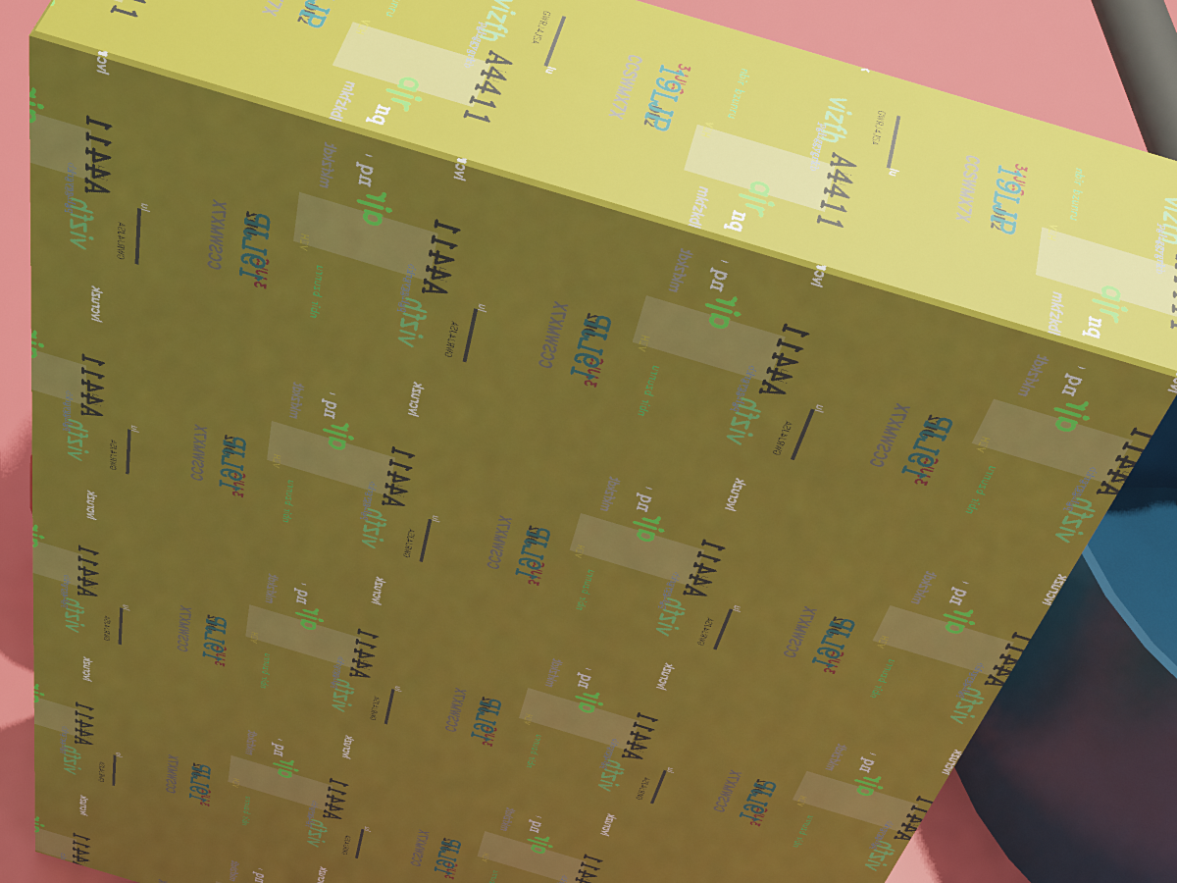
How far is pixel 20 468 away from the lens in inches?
27.10

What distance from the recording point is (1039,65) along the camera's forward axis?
2.977 ft

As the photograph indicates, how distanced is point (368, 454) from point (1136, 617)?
35.9 cm

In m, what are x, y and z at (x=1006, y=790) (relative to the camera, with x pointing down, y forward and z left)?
(0.102, 0.655, -0.122)

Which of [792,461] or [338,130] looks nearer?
[338,130]

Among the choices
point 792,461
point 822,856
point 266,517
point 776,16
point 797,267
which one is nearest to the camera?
point 797,267

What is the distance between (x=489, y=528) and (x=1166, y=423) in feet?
1.150

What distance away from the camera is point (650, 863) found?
1.780ft

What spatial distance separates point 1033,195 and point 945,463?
52 millimetres

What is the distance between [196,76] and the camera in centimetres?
38.8

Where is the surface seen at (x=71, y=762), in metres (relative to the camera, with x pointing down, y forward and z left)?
(0.082, 0.569, 0.131)

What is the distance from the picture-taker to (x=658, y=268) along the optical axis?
0.395 meters

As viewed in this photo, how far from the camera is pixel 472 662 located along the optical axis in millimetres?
497

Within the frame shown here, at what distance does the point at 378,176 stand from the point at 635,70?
0.174ft

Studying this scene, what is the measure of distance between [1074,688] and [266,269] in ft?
0.950

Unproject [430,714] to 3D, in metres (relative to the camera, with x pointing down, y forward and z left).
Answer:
(0.063, 0.516, 0.037)

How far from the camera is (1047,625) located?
61.6cm

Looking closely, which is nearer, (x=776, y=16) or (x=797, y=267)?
(x=797, y=267)

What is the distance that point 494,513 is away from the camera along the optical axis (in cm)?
45.6

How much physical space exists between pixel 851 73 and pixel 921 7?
0.515 meters

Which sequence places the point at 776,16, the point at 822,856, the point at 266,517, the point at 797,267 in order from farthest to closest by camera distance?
the point at 776,16 > the point at 822,856 > the point at 266,517 > the point at 797,267

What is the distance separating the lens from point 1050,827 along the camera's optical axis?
0.642m
